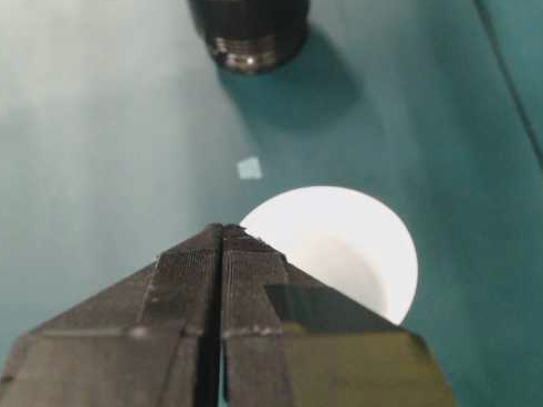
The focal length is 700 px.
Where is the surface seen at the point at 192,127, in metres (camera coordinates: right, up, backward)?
(-0.047, 0.045, -0.414)

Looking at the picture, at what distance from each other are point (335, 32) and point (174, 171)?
0.446 ft

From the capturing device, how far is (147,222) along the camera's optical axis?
1.257 feet

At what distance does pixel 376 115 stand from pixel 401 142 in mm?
24

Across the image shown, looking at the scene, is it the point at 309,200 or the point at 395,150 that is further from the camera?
the point at 395,150

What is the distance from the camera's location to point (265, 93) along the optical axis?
420 mm

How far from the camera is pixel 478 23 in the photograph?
1.399 ft

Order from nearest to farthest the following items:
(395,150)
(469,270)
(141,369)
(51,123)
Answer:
(141,369) → (469,270) → (395,150) → (51,123)

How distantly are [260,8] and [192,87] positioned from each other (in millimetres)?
81

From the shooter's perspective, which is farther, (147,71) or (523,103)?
(147,71)

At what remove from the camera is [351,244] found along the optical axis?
30.9 cm

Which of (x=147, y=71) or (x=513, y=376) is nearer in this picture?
(x=513, y=376)

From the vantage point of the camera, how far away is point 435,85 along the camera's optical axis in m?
0.407

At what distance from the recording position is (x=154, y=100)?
1.409 ft

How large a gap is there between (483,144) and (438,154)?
0.083 feet

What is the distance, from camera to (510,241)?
350 millimetres

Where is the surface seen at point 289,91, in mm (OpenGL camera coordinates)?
(10, 67, -419)

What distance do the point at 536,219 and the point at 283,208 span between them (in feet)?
0.457

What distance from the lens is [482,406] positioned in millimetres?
310

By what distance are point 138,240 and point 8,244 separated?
0.077m

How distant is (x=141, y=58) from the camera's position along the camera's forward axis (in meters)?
0.450

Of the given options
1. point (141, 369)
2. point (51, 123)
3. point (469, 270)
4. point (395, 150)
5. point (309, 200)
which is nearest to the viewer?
point (141, 369)

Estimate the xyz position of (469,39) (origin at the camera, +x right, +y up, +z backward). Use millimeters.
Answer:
(118, 98, -421)
